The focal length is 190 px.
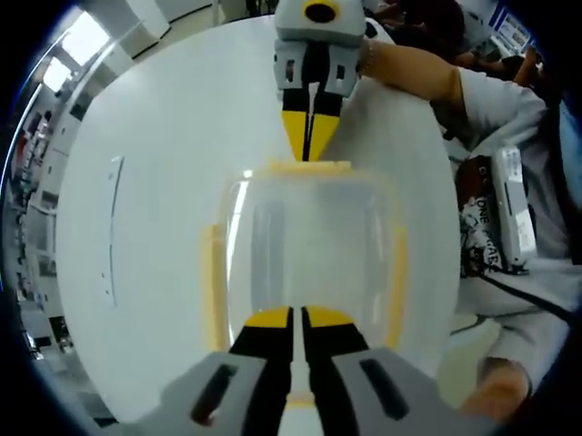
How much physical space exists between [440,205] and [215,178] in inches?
11.40

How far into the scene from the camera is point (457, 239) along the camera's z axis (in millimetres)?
187

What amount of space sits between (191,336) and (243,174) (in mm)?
226

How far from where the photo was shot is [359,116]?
0.219m

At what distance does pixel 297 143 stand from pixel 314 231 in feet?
0.314

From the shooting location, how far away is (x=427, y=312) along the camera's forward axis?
17.7cm

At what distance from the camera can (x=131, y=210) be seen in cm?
22.8

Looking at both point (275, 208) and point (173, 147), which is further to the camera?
point (173, 147)

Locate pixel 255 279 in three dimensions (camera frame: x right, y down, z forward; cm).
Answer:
(-4.4, 6.7, 20.0)

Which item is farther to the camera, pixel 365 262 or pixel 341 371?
pixel 365 262

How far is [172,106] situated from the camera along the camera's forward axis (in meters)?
0.251

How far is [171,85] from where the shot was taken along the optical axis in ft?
0.867

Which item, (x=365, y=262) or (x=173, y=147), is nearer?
(x=365, y=262)

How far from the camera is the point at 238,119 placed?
0.231 metres

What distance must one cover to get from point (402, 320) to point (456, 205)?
0.551 feet

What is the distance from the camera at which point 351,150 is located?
0.213 metres

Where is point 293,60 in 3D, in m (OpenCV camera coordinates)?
(-0.002, -0.142, 0.130)

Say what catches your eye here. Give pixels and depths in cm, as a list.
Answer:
- box [309,250]: 20.0 cm
- white table [164,182]: 22.8 cm
